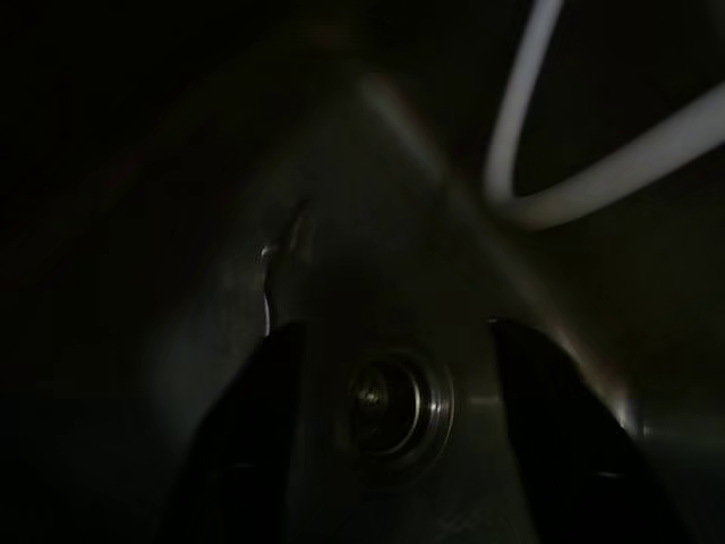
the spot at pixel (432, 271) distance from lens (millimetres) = 357
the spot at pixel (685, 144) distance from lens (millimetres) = 108
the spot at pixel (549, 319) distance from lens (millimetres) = 388
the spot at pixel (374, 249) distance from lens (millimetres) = 336
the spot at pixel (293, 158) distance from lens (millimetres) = 314
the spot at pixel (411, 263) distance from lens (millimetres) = 350
